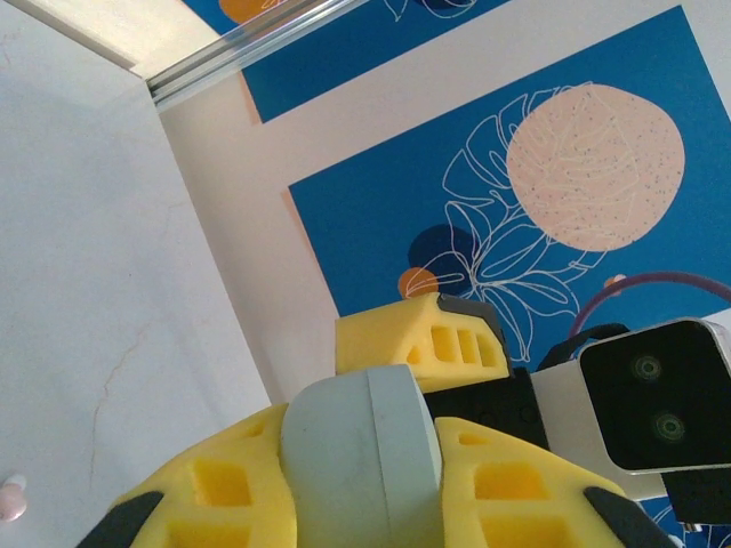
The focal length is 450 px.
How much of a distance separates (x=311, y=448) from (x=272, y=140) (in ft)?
2.345

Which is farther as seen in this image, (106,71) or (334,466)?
(106,71)

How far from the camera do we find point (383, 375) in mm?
82

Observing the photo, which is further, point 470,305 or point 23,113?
point 23,113

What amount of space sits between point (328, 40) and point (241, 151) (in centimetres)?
22.3

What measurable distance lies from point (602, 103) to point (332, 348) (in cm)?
54.3

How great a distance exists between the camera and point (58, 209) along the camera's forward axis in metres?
0.426

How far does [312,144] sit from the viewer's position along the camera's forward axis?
716mm

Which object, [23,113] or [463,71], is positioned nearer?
[23,113]

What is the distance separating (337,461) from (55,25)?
690mm

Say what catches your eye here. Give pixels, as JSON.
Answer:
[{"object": "pink earbud", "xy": [9, 500]}]

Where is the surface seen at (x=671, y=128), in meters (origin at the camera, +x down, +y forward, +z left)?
(-0.204, 0.627, -0.430)

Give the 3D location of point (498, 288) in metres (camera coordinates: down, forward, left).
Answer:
(0.022, 0.675, -0.199)

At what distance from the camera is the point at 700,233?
627mm

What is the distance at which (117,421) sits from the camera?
1.293 ft

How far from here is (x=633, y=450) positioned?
0.147 meters

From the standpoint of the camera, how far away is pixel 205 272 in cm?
63.1

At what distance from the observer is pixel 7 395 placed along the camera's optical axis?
1.038ft
